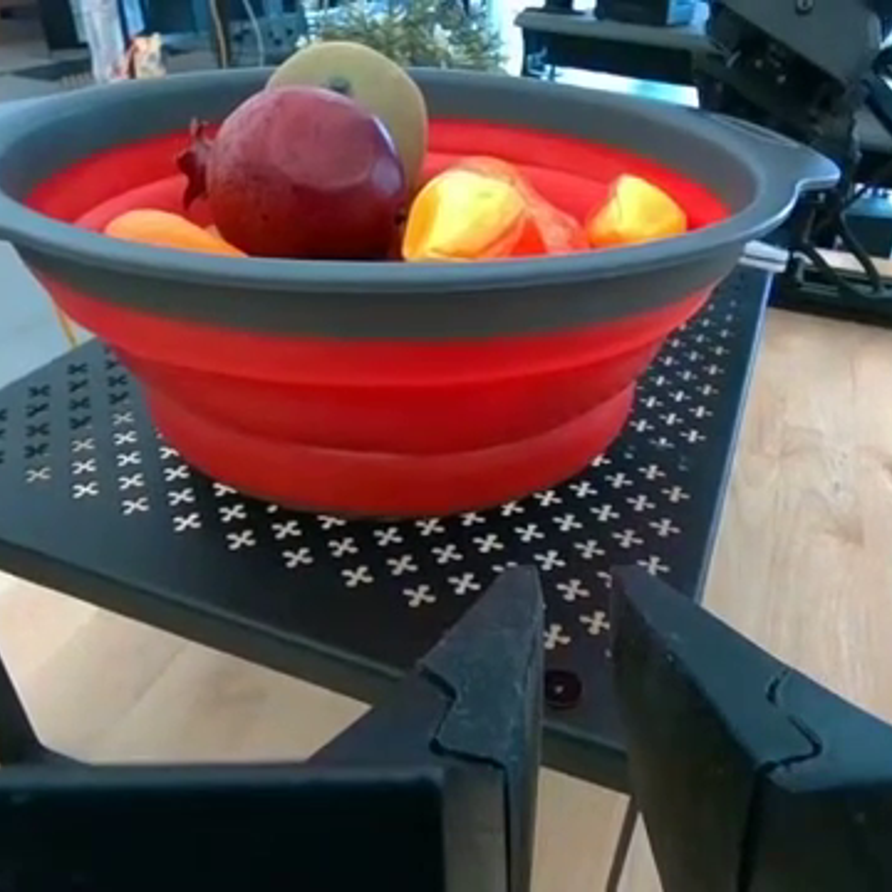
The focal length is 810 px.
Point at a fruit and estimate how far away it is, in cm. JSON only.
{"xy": [298, 174], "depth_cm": 18.0}
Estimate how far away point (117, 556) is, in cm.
18.7
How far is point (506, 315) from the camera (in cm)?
13.8
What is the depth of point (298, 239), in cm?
18.5
